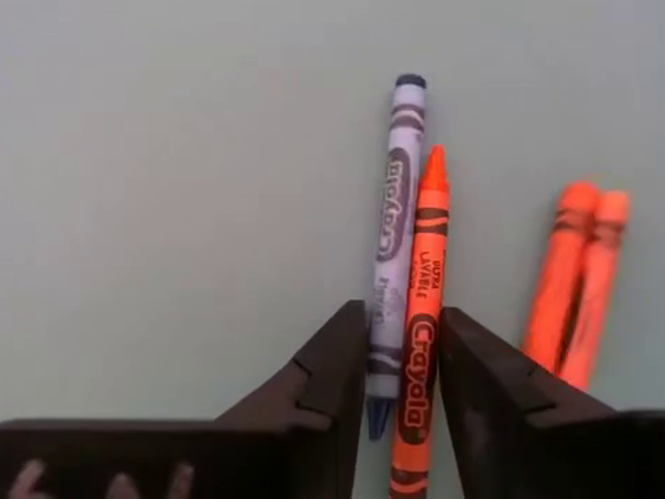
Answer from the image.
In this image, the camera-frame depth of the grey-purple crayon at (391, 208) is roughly 10.4 cm.
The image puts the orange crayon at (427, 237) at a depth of 10.2 cm.
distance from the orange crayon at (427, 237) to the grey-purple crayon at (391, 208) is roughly 1.1 cm
